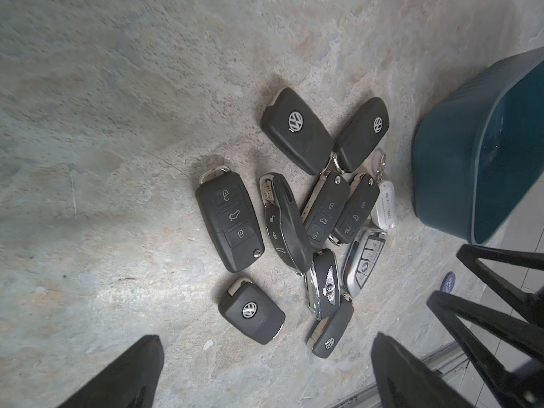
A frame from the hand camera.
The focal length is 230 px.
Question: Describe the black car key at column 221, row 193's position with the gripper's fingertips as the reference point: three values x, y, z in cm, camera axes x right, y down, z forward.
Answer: [-3.0, -6.3, 4.8]

